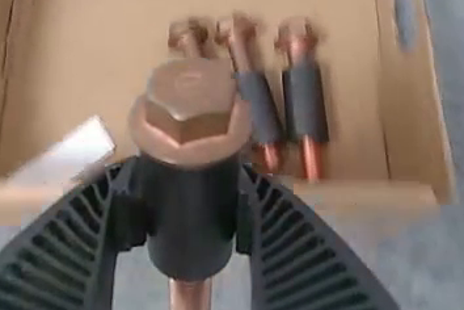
Q: Measure the width of the bolt at (190, 92) from the image. (Unit: cm) Digits only.
A: 1.6
Q: Checking: how far is the bolt at (190, 92) from my camera right now? (Unit: cm) Digits only.
A: 11.0
